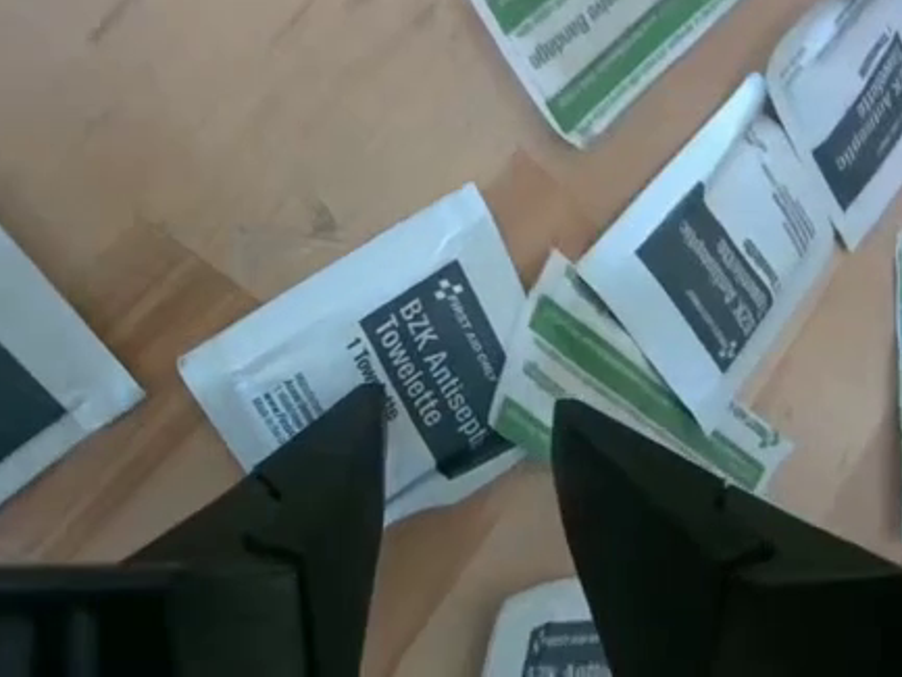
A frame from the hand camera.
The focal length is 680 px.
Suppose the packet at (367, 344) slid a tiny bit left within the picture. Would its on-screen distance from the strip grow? Yes.
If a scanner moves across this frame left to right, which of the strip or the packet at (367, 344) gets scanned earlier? The packet.
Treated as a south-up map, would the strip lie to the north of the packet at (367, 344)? No.
